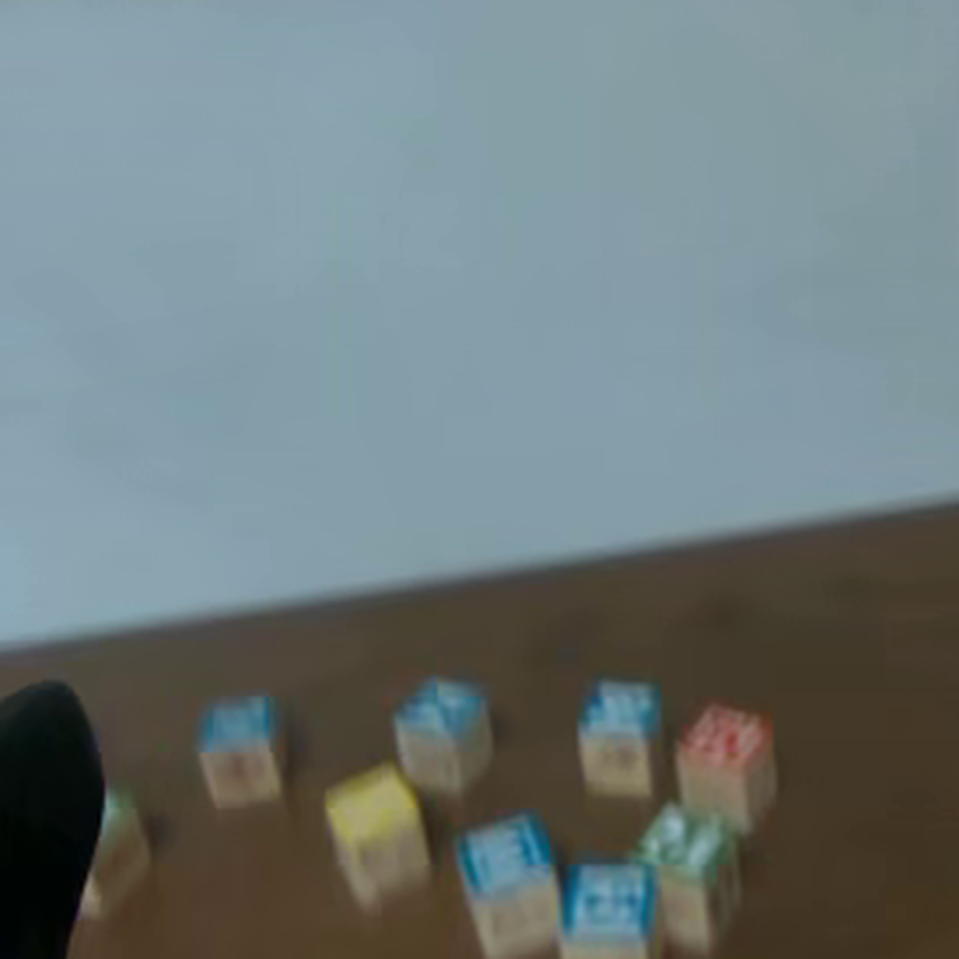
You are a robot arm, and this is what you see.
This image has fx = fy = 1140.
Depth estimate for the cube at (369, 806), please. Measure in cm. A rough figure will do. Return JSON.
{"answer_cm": 44}

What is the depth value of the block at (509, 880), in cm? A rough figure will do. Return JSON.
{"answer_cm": 39}

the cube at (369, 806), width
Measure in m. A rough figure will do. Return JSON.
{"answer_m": 0.03}

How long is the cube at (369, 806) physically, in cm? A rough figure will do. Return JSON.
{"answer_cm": 4}

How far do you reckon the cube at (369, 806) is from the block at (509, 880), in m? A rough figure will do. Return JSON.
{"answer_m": 0.08}

